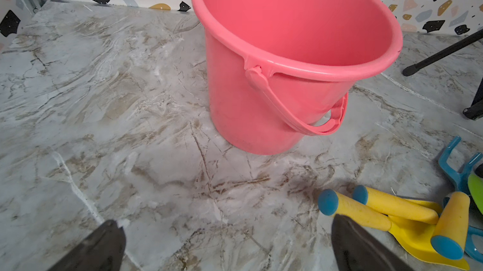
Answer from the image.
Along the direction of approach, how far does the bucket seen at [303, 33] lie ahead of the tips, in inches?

Approx. 10.6 in

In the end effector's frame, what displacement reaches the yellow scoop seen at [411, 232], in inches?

Right 9.0 in, then down 6.4 in, then forward 4.3 in

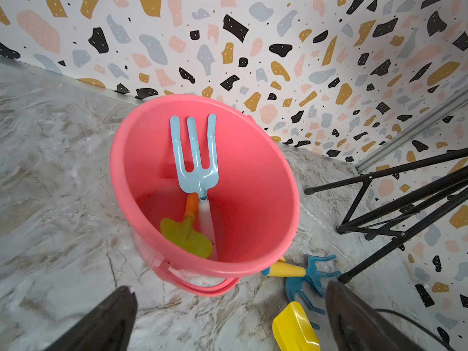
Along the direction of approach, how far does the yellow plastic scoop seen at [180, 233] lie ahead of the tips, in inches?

Approx. 5.7 in

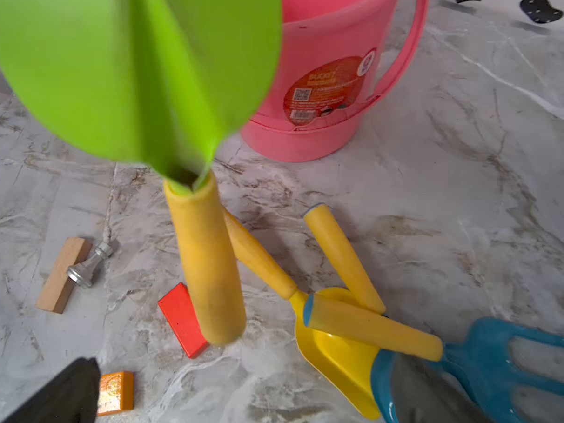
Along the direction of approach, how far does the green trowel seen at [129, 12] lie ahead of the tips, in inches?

Approx. 0.3 in

